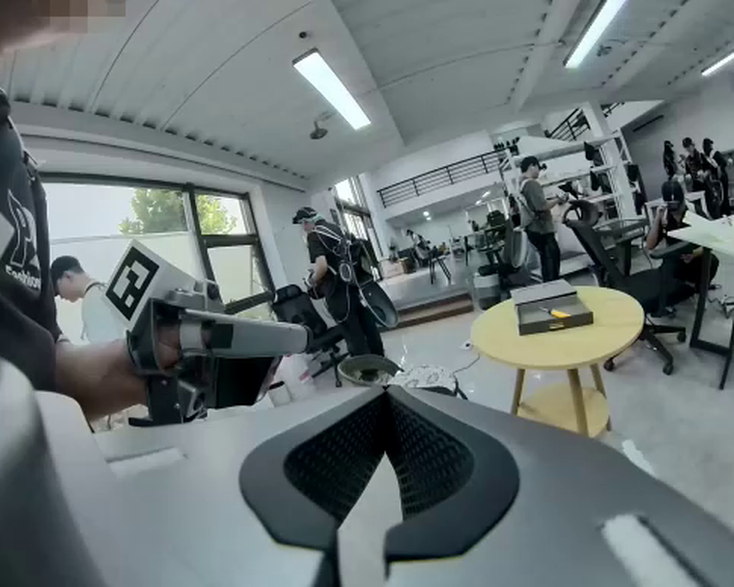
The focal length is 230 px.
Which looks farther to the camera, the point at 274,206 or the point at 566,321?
the point at 274,206

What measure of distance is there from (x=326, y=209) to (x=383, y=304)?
129.02 inches

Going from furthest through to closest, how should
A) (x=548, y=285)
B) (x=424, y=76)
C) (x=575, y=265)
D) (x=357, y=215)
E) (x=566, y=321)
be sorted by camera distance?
(x=357, y=215) → (x=575, y=265) → (x=424, y=76) → (x=548, y=285) → (x=566, y=321)

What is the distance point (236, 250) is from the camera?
2.829 metres

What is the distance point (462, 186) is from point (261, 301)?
4.769 metres

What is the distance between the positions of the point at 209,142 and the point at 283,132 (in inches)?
34.55

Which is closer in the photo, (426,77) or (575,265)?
(426,77)

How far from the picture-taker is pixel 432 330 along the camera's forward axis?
2848mm

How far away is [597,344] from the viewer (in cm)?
42.2

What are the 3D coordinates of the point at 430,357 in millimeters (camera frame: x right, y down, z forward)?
(626, 651, 2195)

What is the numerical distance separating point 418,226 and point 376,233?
1.079 m

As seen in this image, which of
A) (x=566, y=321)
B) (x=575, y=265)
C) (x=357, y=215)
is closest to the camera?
(x=566, y=321)

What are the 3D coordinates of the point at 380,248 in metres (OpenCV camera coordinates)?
(0.336, -1.131, 5.685)

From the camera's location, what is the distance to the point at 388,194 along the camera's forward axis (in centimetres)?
535.8

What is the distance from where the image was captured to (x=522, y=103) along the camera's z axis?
7.459 feet

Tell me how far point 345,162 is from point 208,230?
8.074ft

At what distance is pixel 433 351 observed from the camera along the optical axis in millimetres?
2301

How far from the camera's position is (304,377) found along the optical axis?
7.379 feet

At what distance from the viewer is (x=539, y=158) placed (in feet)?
8.231

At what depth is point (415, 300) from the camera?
3.819 meters

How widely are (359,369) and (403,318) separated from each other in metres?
2.247

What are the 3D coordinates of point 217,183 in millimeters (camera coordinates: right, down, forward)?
(-1905, -1328, 2438)

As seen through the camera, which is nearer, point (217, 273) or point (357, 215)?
point (217, 273)
